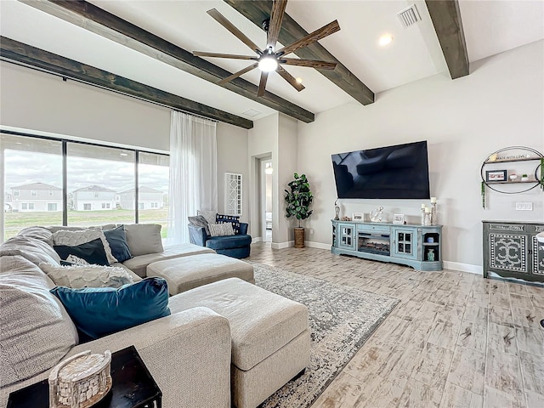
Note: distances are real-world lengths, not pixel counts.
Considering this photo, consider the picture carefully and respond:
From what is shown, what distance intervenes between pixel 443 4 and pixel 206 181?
4862 mm

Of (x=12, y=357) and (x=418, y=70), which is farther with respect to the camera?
(x=418, y=70)

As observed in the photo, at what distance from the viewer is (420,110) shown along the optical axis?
14.3ft

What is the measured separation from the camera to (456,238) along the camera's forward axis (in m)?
3.98

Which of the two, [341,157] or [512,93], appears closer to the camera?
[512,93]

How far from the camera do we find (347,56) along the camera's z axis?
362 centimetres

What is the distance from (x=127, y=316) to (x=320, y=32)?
279cm

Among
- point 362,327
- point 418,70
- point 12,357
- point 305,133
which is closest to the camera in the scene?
point 12,357

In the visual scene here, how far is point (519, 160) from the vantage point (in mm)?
3400

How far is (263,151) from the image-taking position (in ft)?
20.5

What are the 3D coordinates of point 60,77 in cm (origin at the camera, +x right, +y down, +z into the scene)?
(-335, -200, 378)

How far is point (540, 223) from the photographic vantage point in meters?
3.12

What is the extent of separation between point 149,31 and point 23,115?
2.33 m

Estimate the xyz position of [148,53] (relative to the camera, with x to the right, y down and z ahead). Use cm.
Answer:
(-166, -203, 320)

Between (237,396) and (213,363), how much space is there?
0.32m

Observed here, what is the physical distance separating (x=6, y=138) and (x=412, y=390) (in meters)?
5.82

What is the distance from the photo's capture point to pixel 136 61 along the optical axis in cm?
365

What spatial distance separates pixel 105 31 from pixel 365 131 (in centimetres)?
457

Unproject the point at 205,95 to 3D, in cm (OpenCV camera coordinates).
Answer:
(-137, -223, 489)

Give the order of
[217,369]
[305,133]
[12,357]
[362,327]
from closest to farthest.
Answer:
[12,357]
[217,369]
[362,327]
[305,133]

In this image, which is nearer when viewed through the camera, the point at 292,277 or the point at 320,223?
the point at 292,277

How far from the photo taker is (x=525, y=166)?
134 inches

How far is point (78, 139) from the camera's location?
4.15 metres
